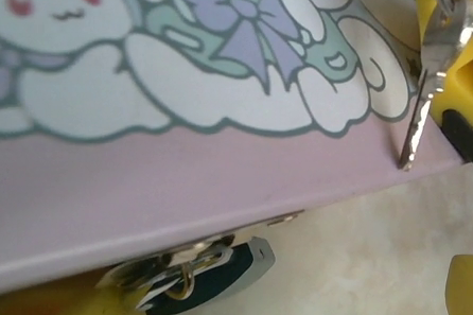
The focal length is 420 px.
> Straight-line distance, gripper fingertips to the key @ column 450, row 30? Answer in a sentence.
Distance from the claw tips to the key @ column 450, row 30 is estimated at 0.060 m.
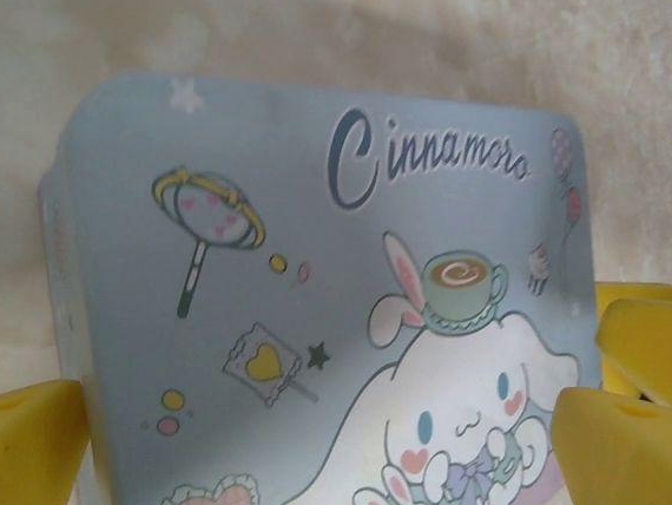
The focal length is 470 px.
> Straight-line distance, gripper fingertips to the light-blue cartoon-printed tin box @ column 323, row 294? Answer in a sentence.
Distance from the claw tips to the light-blue cartoon-printed tin box @ column 323, row 294 is estimated at 0.023 m.
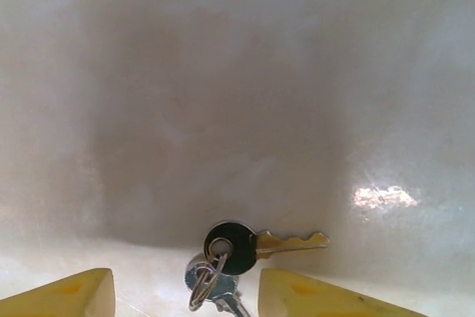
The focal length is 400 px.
> Straight-line distance, gripper fingertips to the key @ column 248, row 247? Answer in a sentence.
Distance from the claw tips to the key @ column 248, row 247 is estimated at 0.019 m.
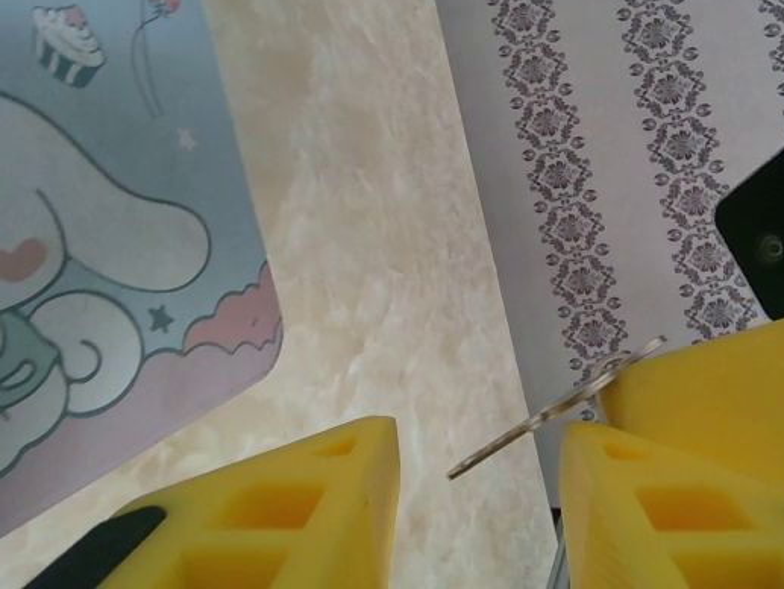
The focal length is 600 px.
> Straight-line distance, gripper fingertips to the light-blue cartoon-printed tin box @ column 140, row 311? Answer in a sentence.
Distance from the claw tips to the light-blue cartoon-printed tin box @ column 140, row 311 is estimated at 0.071 m.
